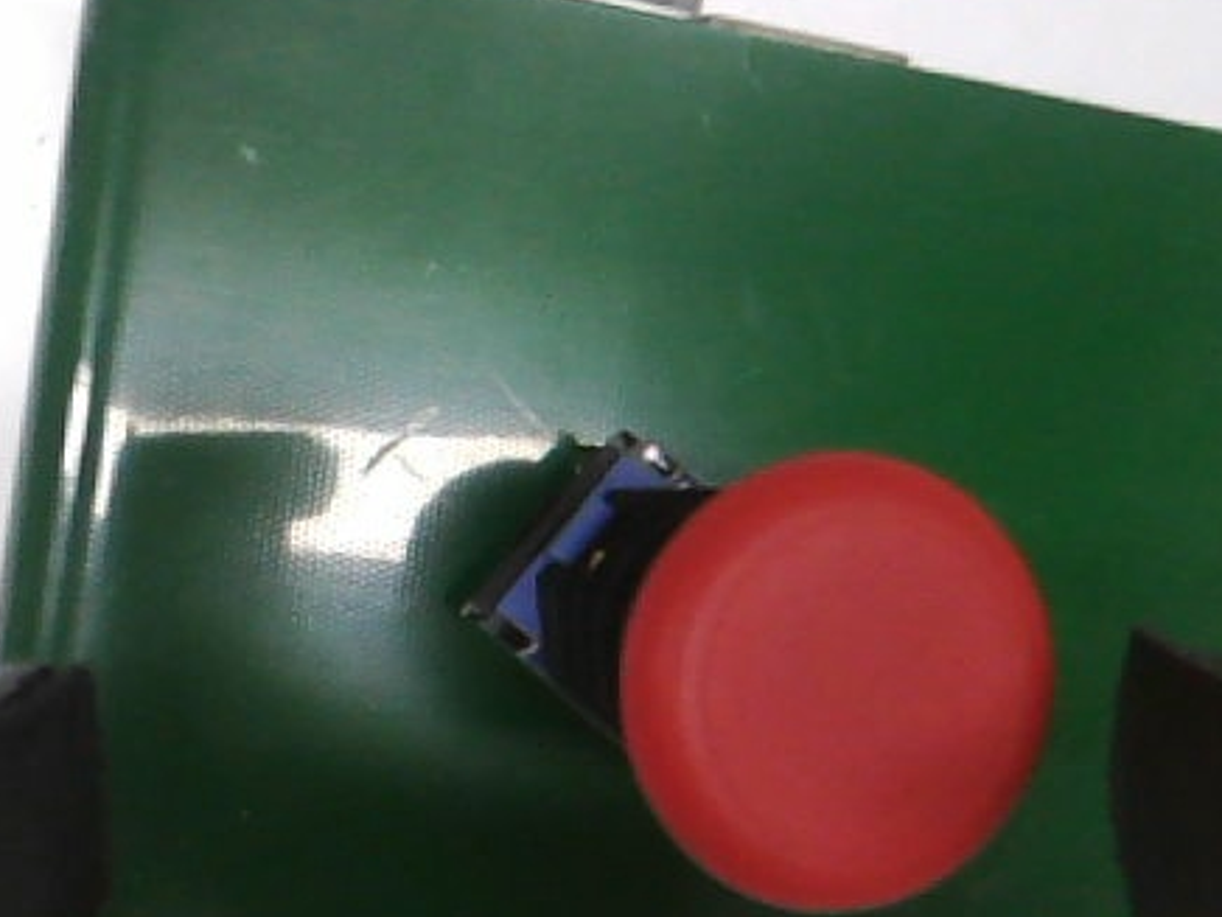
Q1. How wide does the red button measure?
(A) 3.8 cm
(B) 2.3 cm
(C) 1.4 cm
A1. A

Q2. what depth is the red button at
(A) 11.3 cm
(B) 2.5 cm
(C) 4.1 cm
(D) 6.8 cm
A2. A

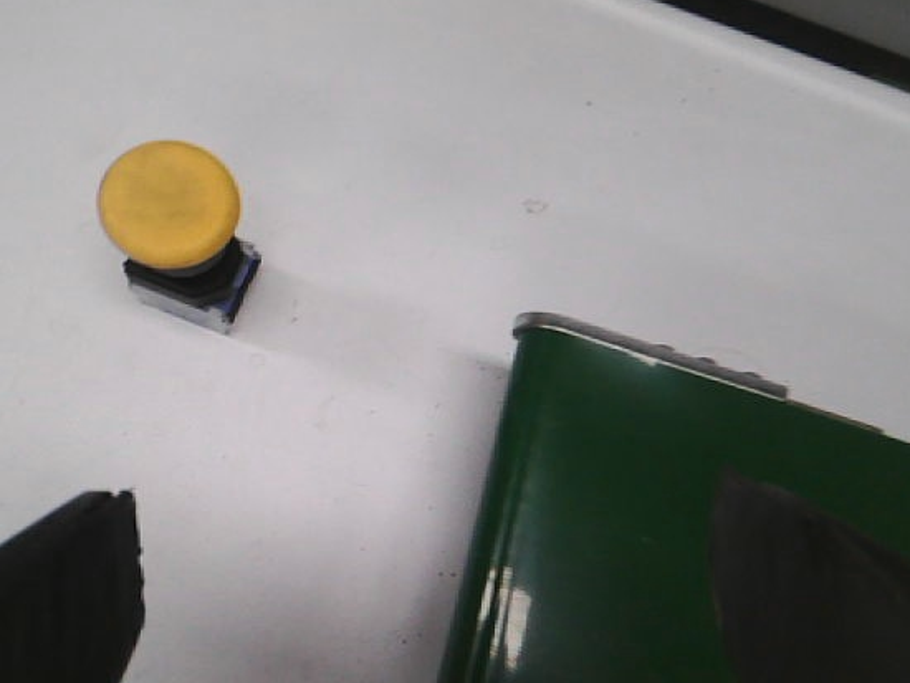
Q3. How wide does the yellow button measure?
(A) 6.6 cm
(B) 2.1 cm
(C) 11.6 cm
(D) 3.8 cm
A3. D

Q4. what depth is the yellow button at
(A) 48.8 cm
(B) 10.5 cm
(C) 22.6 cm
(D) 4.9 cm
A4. C

